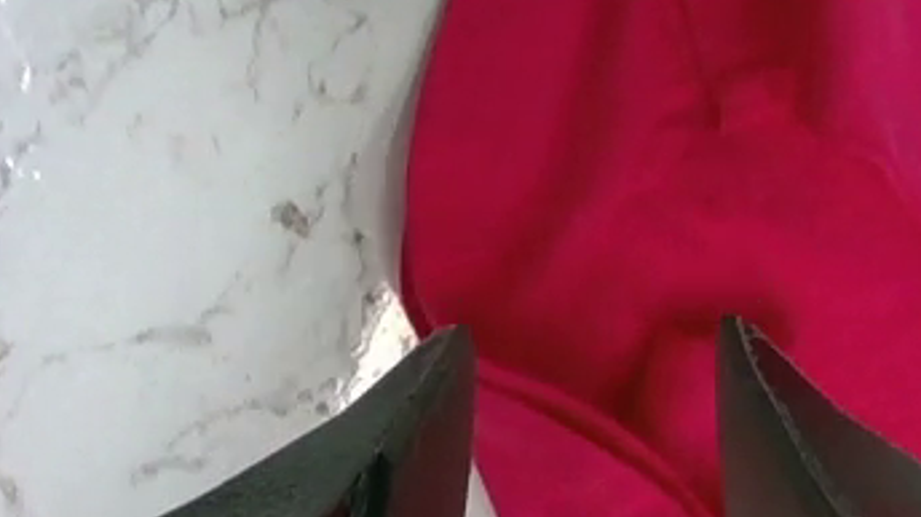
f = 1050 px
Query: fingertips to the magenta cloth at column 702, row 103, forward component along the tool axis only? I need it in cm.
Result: approximately 11.0 cm
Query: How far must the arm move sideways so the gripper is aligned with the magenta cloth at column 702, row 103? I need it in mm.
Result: right: 27 mm
